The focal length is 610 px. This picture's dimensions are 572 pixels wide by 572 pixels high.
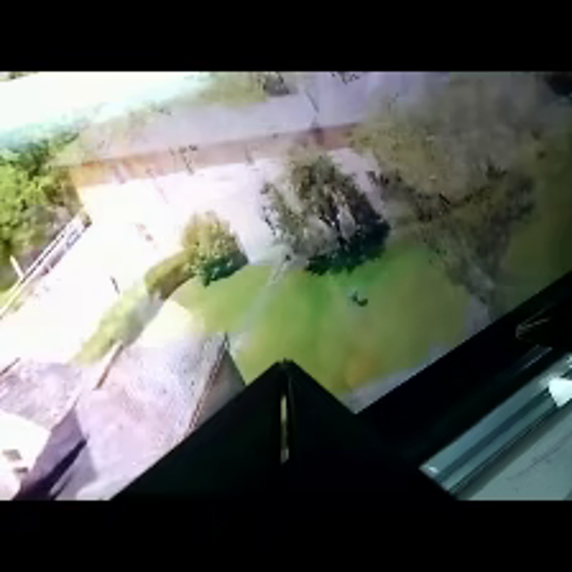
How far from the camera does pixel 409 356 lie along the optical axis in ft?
1.621

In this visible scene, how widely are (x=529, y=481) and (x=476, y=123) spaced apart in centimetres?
32.3

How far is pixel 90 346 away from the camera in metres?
0.390

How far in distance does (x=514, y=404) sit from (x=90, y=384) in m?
0.367

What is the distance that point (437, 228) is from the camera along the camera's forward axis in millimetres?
523

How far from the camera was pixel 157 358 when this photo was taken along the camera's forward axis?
40.6cm

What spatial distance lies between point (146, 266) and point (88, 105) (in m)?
0.113

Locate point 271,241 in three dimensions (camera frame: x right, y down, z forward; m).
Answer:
(0.004, -0.040, 0.452)

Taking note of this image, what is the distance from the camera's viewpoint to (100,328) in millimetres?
394

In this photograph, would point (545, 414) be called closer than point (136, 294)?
No

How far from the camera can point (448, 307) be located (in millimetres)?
518

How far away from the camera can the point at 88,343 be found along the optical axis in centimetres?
39.0

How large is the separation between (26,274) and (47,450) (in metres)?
0.109

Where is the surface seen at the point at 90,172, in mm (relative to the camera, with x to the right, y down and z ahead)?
(-115, -81, 403)

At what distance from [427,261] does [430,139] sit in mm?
109

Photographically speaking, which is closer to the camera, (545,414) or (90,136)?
(90,136)

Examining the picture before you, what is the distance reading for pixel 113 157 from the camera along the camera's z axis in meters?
0.410

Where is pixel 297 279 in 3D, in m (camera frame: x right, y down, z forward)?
(0.023, -0.012, 0.457)

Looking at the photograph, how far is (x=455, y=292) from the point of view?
0.523 metres

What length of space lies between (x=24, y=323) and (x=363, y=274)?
0.252 metres
